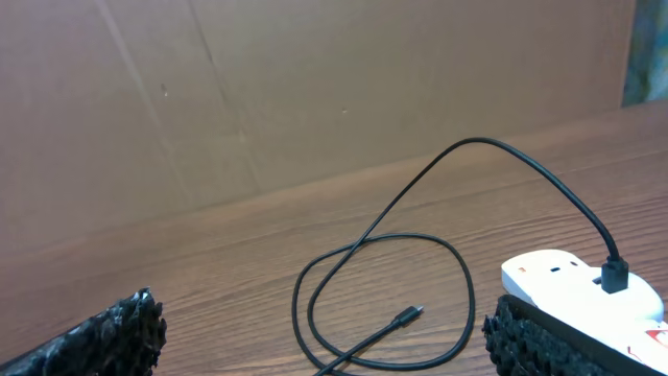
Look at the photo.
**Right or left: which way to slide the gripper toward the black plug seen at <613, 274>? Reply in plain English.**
The black plug seen at <613, 274> is positioned to the gripper's right.

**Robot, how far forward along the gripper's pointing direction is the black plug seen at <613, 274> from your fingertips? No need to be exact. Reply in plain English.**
The remaining forward travel before the fingers are even with the black plug seen at <613, 274> is 96 mm.

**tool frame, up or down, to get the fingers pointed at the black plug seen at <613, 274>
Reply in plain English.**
In the gripper frame, the vertical direction toward the black plug seen at <613, 274> is down.

